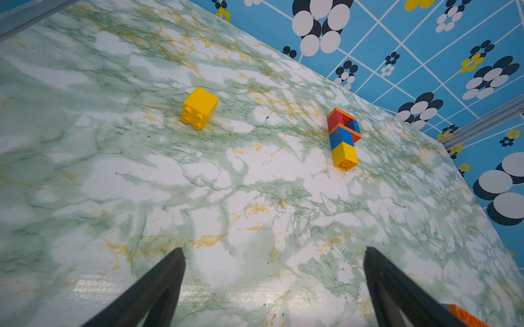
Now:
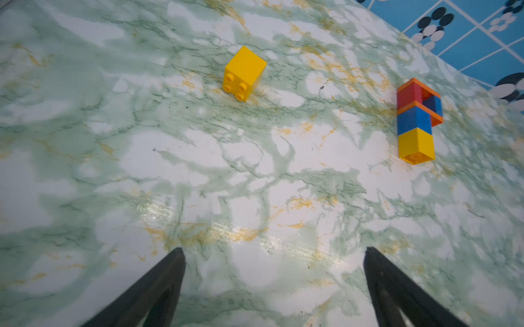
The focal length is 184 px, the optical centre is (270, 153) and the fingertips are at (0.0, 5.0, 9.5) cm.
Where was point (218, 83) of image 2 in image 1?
[177, 116]
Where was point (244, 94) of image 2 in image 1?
[201, 124]
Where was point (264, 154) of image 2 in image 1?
[221, 170]
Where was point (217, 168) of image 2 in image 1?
[178, 185]
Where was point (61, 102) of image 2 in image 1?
[19, 137]
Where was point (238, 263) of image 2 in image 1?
[201, 267]
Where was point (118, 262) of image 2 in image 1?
[76, 281]
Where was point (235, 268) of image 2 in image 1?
[199, 272]
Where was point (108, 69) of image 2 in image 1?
[71, 107]
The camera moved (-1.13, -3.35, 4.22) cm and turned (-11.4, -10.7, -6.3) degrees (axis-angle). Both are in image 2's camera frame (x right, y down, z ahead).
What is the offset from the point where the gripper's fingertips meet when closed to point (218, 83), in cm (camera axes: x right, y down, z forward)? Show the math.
Same point in image 1: (177, 116)
Lens distortion: small, but non-square pixels can throw off triangulation
Estimated depth ≈ 21.8 cm
Right of the camera ≈ -6.1 cm
Down from the camera ≈ -7.9 cm
Offset = (right, down, depth) - fingertips = (-6.1, -7.9, 21.8) - (0.0, 5.0, 9.5) = (-6.1, -12.9, 12.3) cm
Is that point where the fingertips would close? no
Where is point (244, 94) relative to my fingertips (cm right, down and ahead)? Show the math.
Same point in image 1: (201, 124)
Lens distortion: small, but non-square pixels can throw off triangulation
Estimated depth ≈ 20.9 cm
Right of the camera ≈ -2.9 cm
Down from the camera ≈ -6.3 cm
Offset = (right, down, depth) - fingertips = (-2.9, -6.3, 20.9) - (0.0, 5.0, 9.5) = (-2.9, -11.3, 11.4) cm
Is that point where the fingertips would close? no
